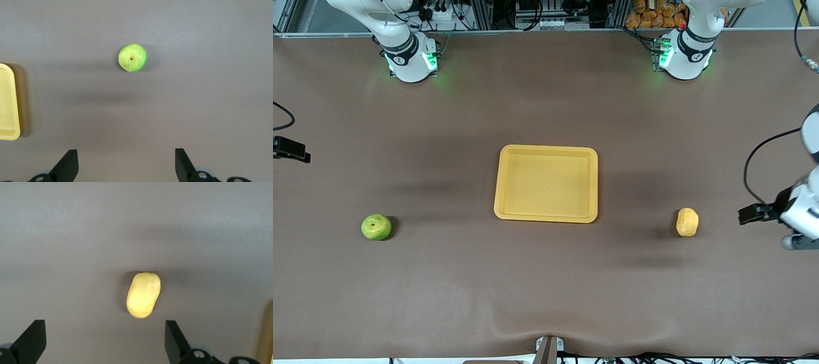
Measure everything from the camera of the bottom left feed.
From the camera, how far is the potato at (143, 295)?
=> ~37.2 cm
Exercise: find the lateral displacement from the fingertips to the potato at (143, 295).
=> 5.6 cm right
